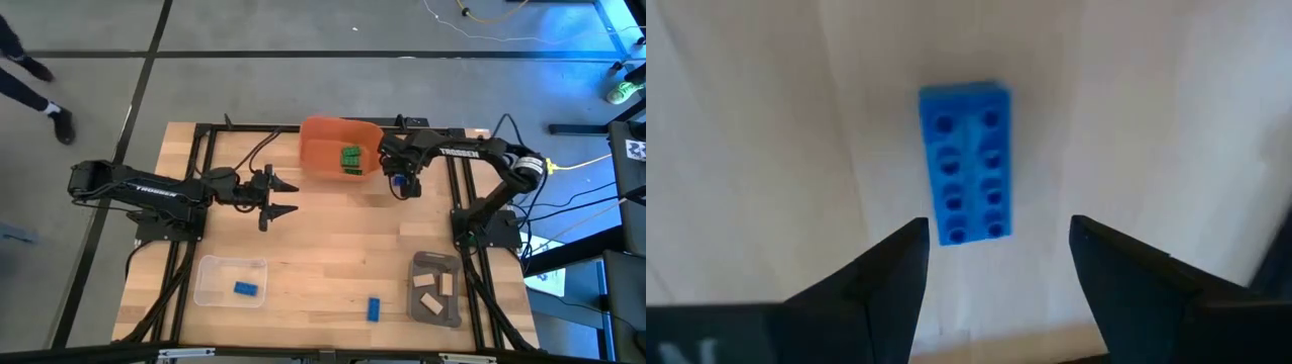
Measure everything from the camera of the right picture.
Operator: How far left or right of the fingertips is the blue block at (x=966, y=163) (metres)? Return JSON. Use signs: + is right.
Robot: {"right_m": -0.012}
Operator: Report the blue block at (x=966, y=163)'s offset above or below the gripper's aim line in the end effector's frame. Report lengths in metres. Return JSON. Use signs: + is down.
Robot: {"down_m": -0.015}
Operator: Along the approach vector, what's the offset from the TCP to the blue block at (x=966, y=163) (metres)? Return JSON.
Robot: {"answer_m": 0.031}
